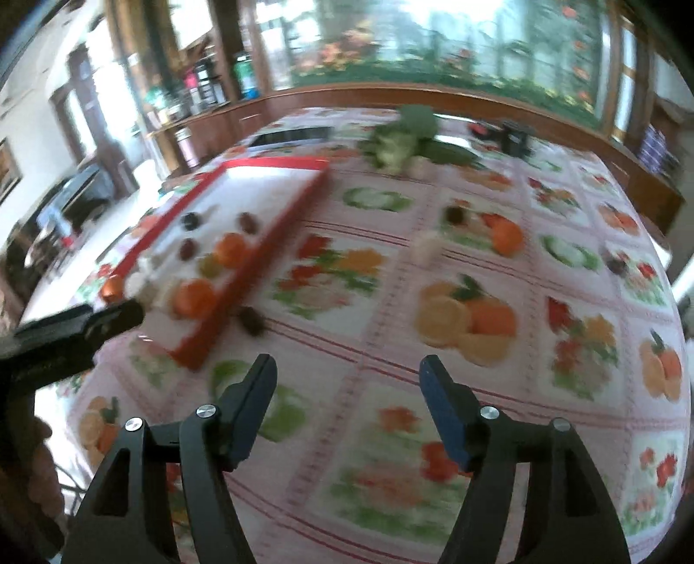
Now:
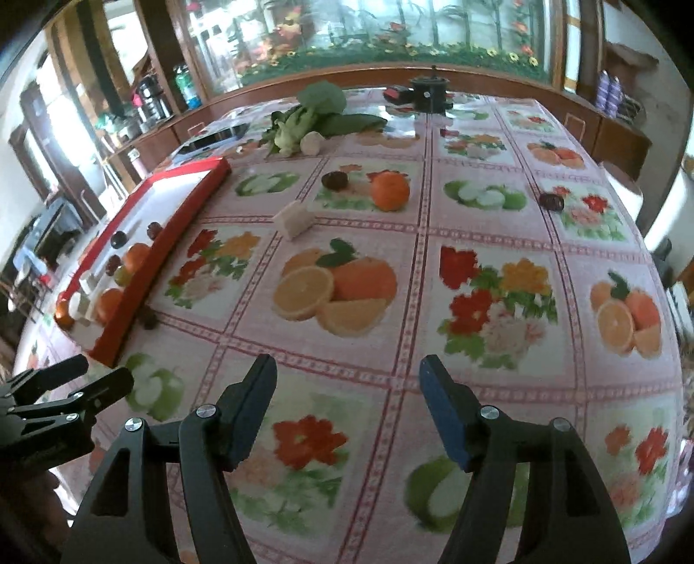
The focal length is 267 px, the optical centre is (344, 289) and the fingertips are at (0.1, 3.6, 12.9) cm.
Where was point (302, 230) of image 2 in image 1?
[432, 259]
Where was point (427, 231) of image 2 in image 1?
[533, 280]
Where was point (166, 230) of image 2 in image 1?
[273, 226]
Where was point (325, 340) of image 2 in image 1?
[468, 369]
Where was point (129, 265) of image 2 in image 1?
[221, 256]
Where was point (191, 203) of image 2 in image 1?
[298, 202]
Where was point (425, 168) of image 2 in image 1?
[523, 217]
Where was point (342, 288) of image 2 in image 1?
[477, 323]
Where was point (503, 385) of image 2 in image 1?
[586, 412]
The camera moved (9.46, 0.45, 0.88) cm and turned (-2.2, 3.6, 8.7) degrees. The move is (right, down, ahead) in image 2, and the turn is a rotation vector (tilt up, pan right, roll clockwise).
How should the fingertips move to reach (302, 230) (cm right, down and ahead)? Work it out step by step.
Match in image 1: (432, 259)
Lens distortion: small
Corrected for the turn = (432, 259) rotated by (2.2, -3.6, -8.7) degrees = (408, 238)
Disparity in x = 408 - 302 = 106 px
Pixels from centre = 408 - 344 = 64 px
Depth = (focal length * move right - pixels from centre * move ahead) / disparity = (267 * 9.46 - 64 * 0.88) / 106 = (2525.82 - 56.32) / 106 = 2469.5 / 106 = 23.3 cm
Right of the camera: about -3.8 cm
Down from the camera: about -5.3 cm
Offset = (right, down, depth) - fingertips = (-3.8, -5.3, 23.3) - (0.1, 3.6, 12.9) = (-3.9, -8.9, 10.4) cm
Between the fingers? no
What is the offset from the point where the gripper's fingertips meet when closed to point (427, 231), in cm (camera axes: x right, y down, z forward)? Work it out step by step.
Match in image 1: (533, 280)
Lens distortion: too large to triangulate
Depth by eye: about 20.5 cm
Right of the camera: about 6.7 cm
Down from the camera: about -4.7 cm
Offset = (right, down, depth) - fingertips = (6.7, -4.7, 20.5) - (0.1, 3.6, 12.9) = (6.6, -8.3, 7.6) cm
Between the fingers? no
